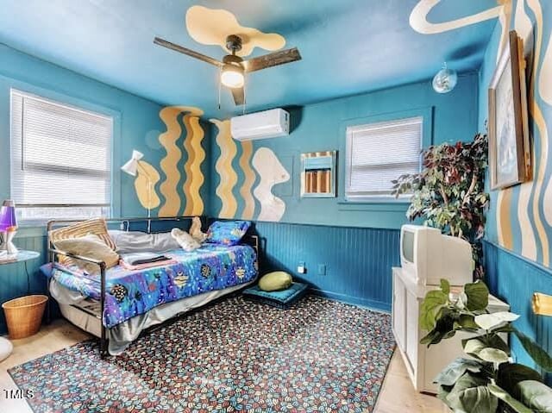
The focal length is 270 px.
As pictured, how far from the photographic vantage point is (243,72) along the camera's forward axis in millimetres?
2061

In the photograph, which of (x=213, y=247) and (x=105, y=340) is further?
(x=213, y=247)

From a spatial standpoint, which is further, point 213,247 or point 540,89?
point 213,247

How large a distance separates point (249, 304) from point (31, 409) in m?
1.93

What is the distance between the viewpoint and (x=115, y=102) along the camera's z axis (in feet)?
10.0

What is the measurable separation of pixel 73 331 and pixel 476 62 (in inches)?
168

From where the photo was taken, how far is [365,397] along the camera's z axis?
1611 millimetres

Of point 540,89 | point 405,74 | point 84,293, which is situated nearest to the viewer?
point 540,89

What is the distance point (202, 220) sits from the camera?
425 centimetres

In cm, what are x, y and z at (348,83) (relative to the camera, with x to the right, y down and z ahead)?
(76, -130, 286)

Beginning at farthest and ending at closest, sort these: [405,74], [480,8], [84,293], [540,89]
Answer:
[405,74]
[84,293]
[480,8]
[540,89]

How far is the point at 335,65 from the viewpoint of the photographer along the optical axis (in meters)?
2.50

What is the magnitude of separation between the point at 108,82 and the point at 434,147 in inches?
130

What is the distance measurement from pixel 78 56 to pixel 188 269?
7.04 ft

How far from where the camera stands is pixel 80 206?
2.85m

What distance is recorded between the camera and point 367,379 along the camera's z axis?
1.78 metres

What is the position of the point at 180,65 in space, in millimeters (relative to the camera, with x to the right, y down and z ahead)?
(-895, -1320, 2555)

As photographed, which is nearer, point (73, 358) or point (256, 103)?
point (73, 358)

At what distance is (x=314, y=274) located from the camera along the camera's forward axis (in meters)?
3.42

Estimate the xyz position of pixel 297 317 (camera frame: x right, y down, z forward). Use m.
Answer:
(0.22, 1.13, 2.75)

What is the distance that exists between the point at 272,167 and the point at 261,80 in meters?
1.21

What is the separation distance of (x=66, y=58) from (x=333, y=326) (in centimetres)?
344

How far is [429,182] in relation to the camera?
7.58ft
